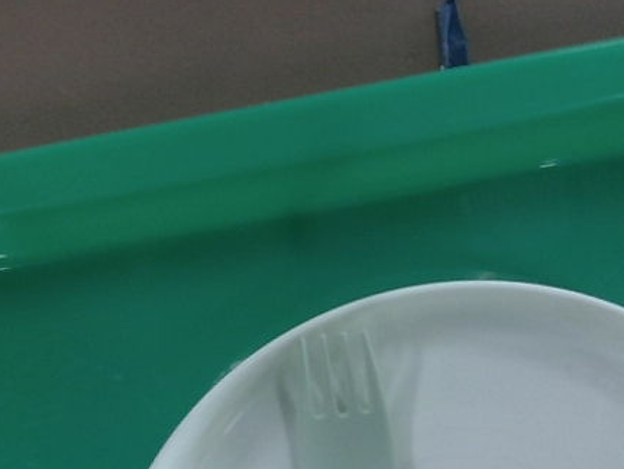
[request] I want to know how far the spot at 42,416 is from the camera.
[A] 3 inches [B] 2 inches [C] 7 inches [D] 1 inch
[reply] C
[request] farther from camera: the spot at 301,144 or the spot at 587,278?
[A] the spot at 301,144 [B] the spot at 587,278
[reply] B
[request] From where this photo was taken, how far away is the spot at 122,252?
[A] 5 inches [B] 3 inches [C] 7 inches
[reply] C
